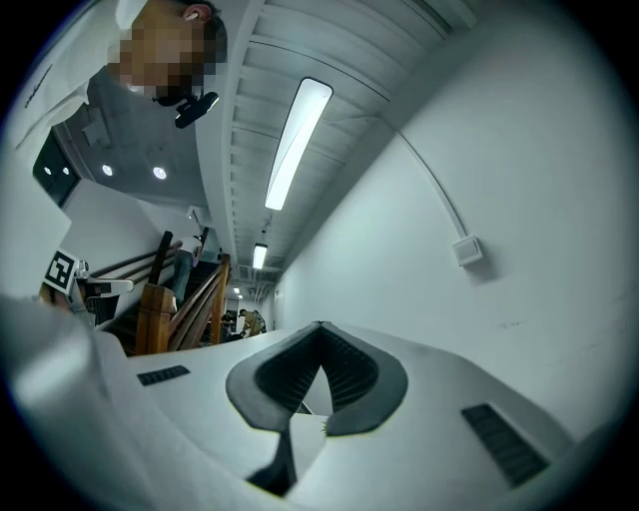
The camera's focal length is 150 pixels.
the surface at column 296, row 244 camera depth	280.5 centimetres
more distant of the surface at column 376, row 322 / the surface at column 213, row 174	the surface at column 213, row 174
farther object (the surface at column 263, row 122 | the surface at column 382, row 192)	the surface at column 263, row 122
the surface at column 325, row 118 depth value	102.7 centimetres
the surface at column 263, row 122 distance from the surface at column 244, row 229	186.8 centimetres
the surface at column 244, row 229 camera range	248.6 centimetres
